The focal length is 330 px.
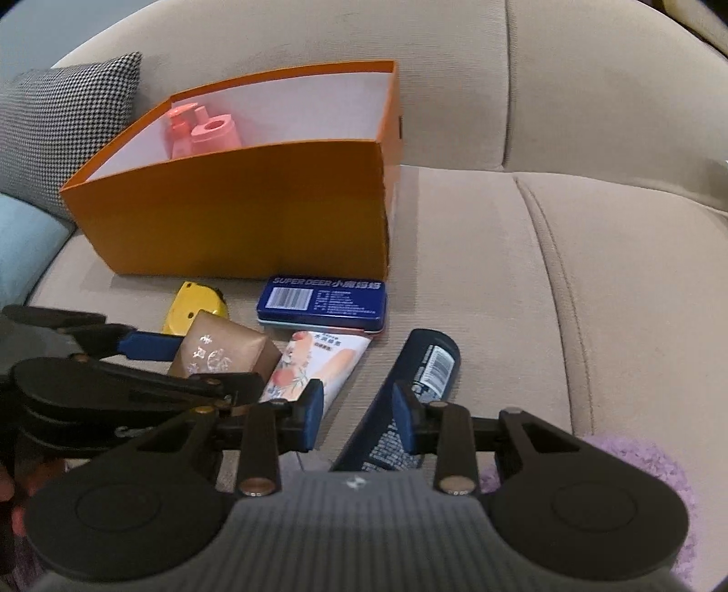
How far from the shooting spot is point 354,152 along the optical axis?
17.1cm

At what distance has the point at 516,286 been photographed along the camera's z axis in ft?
0.813

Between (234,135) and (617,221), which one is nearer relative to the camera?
(617,221)

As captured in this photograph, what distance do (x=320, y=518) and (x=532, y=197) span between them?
34.8 centimetres

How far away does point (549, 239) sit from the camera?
0.271 metres

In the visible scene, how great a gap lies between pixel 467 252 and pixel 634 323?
160 mm

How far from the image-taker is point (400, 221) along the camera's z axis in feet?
0.967

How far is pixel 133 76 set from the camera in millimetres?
283

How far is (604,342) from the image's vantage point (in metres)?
0.213

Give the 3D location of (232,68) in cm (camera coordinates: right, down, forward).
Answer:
(-15.2, -28.9, 31.4)

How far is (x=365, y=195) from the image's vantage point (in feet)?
0.635

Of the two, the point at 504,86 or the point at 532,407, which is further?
the point at 504,86

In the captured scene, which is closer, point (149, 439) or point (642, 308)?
point (149, 439)

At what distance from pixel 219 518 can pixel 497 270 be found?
25.9 cm

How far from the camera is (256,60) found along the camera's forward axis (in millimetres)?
309

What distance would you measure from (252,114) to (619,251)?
16.54 inches

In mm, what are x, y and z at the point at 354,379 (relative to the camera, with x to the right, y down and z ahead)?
(-4, 44, 217)
